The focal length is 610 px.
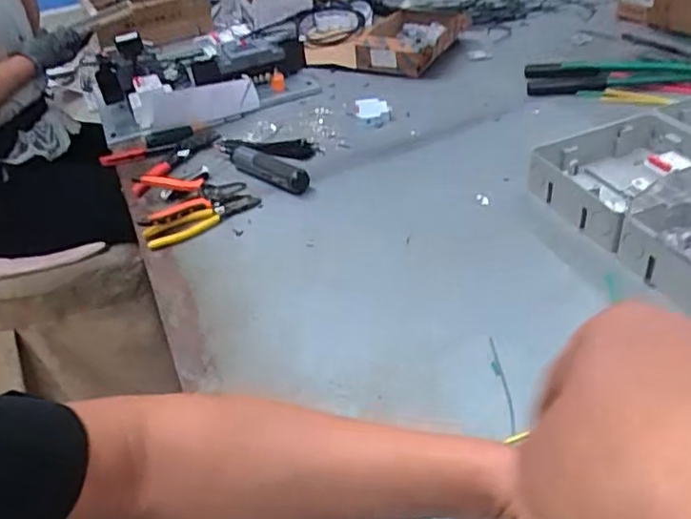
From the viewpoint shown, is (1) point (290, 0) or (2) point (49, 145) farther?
(1) point (290, 0)

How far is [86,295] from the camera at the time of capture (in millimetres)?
1118

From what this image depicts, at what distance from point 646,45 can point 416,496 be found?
1.014 m

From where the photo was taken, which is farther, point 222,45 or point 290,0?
point 290,0

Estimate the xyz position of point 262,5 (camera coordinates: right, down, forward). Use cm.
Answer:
(-18.5, -56.6, 135.6)

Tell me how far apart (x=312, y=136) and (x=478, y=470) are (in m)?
0.731

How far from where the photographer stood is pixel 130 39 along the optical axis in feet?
3.592

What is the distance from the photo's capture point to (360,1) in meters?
1.375

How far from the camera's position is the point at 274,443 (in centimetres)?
37.9

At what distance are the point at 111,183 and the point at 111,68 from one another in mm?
204

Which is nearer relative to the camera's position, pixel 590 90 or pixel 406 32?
pixel 590 90

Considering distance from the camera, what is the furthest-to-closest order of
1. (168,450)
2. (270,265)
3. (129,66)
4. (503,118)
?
(129,66)
(503,118)
(270,265)
(168,450)

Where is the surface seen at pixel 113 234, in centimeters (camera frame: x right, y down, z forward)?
(-43.9, -4.8, 115.6)

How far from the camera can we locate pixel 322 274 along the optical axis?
735 mm

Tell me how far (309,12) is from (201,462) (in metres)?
1.229

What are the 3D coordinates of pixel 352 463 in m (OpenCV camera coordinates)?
(0.004, 0.124, 0.371)

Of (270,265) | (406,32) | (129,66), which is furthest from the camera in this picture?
(406,32)

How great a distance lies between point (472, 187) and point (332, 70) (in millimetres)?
500

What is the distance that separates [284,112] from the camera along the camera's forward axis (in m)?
1.098

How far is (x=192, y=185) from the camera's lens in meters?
0.880

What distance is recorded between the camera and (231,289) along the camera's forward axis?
736mm

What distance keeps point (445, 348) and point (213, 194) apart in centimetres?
41.9

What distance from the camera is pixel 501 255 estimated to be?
2.437ft
